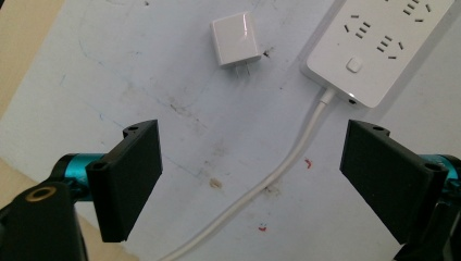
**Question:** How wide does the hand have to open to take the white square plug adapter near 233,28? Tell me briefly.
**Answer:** roughly 1.7 inches

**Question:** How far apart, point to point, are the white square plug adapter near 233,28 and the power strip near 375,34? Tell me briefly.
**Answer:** Looks like 5.6 inches.

